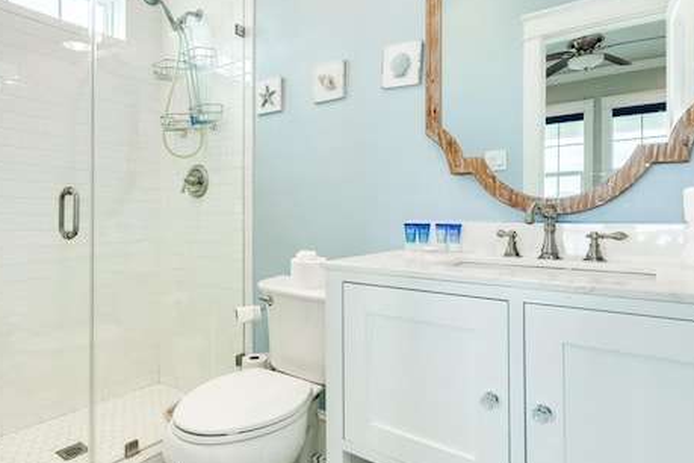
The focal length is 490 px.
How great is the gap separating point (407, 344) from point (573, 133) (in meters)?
0.82

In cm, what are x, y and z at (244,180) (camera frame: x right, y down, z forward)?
(-49, -24, 225)

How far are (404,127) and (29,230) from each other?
5.56 feet

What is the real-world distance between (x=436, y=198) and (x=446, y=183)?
6 centimetres

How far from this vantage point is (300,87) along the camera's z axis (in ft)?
6.67

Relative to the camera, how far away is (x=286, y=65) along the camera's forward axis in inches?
81.7

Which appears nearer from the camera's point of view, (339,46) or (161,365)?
(339,46)

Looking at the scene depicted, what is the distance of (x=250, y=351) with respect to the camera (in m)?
2.25

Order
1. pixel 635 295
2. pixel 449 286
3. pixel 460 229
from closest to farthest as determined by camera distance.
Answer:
pixel 635 295
pixel 449 286
pixel 460 229

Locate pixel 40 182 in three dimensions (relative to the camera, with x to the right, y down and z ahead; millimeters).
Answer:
(-1394, -222, 2056)

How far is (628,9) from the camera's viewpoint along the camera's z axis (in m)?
1.43

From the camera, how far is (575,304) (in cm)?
104

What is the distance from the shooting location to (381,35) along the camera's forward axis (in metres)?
1.80

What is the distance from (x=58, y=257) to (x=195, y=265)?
63cm

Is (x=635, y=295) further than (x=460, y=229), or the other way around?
(x=460, y=229)

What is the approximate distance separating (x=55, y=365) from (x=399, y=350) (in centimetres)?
171

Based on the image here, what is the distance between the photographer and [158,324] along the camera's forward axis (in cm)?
239

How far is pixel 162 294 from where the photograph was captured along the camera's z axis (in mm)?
2388

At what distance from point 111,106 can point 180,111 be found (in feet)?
1.08

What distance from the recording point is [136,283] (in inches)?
90.2

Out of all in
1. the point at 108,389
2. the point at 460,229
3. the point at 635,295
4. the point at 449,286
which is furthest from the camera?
the point at 108,389

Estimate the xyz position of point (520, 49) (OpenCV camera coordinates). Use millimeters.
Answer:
(538, -573, 1573)

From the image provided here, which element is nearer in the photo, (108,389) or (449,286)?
(449,286)
